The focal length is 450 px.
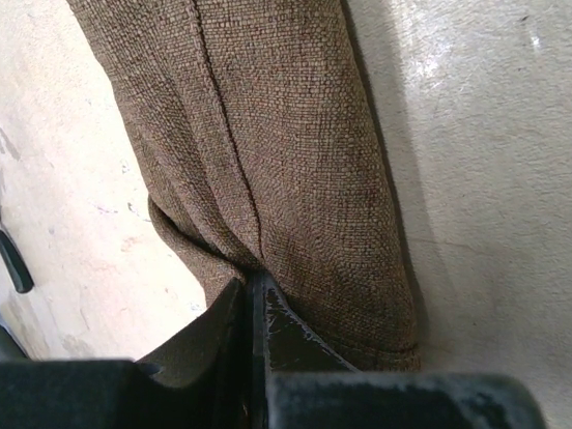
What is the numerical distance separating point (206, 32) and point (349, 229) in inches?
2.45

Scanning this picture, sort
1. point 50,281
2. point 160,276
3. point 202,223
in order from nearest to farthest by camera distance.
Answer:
point 202,223, point 160,276, point 50,281

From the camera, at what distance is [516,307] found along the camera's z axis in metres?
0.105

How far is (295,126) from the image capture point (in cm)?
10.9

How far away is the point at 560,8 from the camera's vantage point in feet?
0.259

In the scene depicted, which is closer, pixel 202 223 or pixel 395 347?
pixel 395 347

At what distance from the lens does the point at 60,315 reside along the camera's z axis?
1.185ft

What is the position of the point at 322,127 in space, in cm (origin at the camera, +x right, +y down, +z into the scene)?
(0.9, -2.1, 10.6)

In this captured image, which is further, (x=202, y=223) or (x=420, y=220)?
(x=202, y=223)

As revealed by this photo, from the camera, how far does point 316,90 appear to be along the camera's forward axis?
0.340 feet

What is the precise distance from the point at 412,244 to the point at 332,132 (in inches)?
1.45

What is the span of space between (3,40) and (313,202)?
22.9cm

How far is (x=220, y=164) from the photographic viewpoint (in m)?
0.131

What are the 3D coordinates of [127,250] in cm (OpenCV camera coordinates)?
(-8.3, 1.9, 23.2)

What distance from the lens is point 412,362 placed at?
4.84 inches

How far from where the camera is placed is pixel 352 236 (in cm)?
11.4

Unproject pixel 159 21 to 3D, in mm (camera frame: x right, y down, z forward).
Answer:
(-35, -53, 121)

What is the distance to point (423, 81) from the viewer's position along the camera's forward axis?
10.0 cm

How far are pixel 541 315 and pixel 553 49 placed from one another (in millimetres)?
58

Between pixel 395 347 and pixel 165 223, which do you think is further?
pixel 165 223

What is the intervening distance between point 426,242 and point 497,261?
0.68 inches

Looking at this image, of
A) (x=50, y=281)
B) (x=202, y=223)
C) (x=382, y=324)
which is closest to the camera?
(x=382, y=324)

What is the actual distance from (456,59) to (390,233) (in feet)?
0.142
